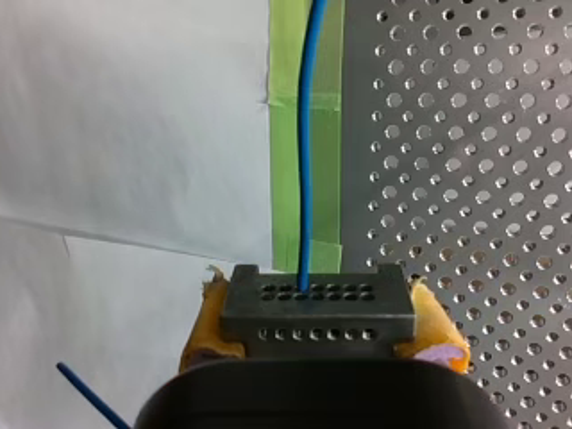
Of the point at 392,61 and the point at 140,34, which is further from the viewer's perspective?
the point at 140,34

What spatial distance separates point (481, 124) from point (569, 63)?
0.058 metres

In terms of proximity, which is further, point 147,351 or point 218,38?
point 147,351

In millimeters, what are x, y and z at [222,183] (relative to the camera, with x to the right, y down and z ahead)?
(-46, -23, 397)

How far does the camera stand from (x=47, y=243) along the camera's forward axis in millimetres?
465

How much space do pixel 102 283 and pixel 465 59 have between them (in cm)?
32.9

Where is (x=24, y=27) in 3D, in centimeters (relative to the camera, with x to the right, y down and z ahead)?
(-19.8, -14.2, 42.3)

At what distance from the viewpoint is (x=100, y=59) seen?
0.407m

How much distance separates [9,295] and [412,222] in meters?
0.365

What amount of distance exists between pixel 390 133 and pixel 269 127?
8.4cm

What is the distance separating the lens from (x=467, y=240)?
1.159 feet

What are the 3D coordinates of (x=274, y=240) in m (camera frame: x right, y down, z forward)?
(-0.008, 0.019, 0.393)

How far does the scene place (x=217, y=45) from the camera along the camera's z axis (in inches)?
14.78

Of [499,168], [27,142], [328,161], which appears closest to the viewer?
[499,168]

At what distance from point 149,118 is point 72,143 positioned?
0.077 metres

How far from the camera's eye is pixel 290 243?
0.390 meters

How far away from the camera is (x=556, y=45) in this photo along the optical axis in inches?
12.25

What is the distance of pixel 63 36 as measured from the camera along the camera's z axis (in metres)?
0.413

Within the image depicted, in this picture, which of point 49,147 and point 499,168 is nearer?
point 499,168

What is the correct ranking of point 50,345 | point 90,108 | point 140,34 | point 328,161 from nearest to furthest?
point 328,161 → point 140,34 → point 90,108 → point 50,345

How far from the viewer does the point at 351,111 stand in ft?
1.167

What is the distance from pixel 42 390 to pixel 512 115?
47.8cm

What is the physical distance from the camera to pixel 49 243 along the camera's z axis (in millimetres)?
464
